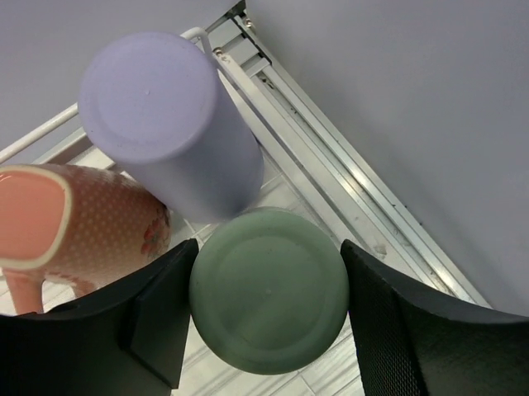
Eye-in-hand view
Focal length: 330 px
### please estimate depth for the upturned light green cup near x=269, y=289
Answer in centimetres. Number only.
11.4

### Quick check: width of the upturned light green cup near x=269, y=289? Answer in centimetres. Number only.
5.8

